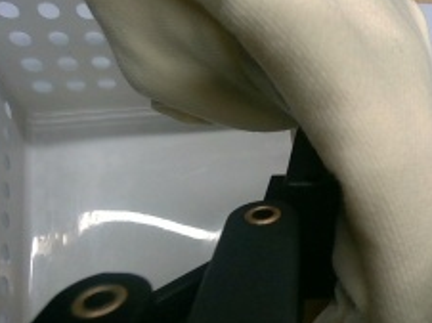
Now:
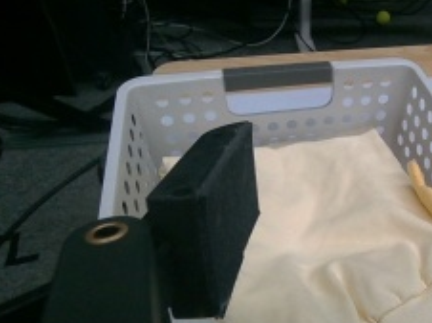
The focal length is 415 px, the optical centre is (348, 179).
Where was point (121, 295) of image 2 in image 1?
on the gripper
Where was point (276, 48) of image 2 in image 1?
out of view
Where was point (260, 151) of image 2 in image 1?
hidden
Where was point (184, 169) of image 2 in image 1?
on the gripper
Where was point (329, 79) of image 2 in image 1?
hidden
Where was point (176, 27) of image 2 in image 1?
out of view
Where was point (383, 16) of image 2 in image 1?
out of view
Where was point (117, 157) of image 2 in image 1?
out of view
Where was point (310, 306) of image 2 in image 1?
out of view
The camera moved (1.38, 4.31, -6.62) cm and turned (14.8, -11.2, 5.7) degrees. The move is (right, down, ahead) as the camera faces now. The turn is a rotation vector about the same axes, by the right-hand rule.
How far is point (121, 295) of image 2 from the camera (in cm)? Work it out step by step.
Same point in image 1: it moves with the camera, so can't triangulate
Depth by eye ≈ 5.9 cm
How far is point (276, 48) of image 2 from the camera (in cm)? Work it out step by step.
Same point in image 1: out of view, so can't triangulate
Depth by eye ≈ 168.0 cm
